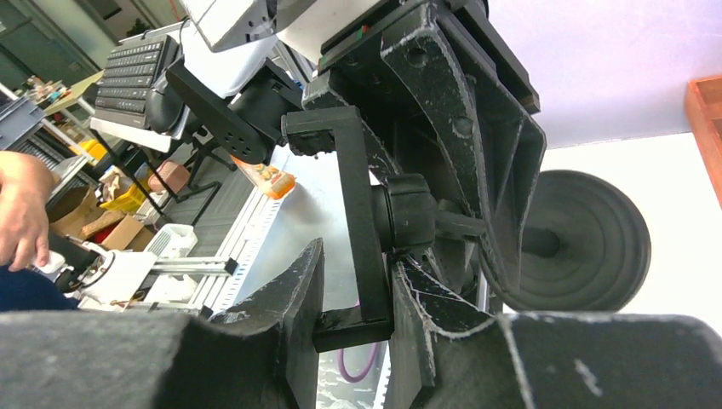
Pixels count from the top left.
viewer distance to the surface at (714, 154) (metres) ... 0.456
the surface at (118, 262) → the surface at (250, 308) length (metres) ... 0.921
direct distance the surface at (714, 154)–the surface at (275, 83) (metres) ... 0.541
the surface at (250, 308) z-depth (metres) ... 0.079
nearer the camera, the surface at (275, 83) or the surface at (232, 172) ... surface at (275, 83)
